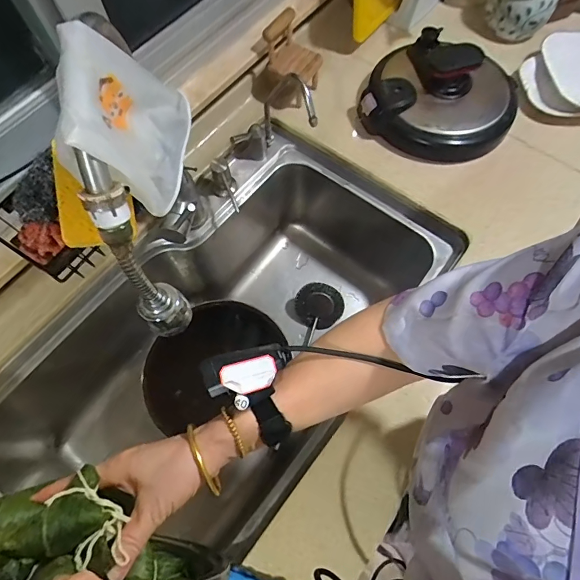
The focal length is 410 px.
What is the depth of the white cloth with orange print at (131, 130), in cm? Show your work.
Edge pixels: (59, 23), (166, 214)
Physical span ≈ 17.6 cm
Apparent span = √((166 - 59)² + (214 - 23)²) = 219 px
Distance from the camera = focal length × physical span / apparent span = 410 × 17.6 / 219 = 32.9 cm
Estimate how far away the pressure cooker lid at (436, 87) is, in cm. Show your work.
Edge pixels: (373, 68), (506, 134)
Physical span ≈ 24.9 cm
Apparent span = √((506 - 373)² + (134 - 68)²) = 148 px
Distance from the camera = focal length × physical span / apparent span = 410 × 24.9 / 148 = 69.0 cm
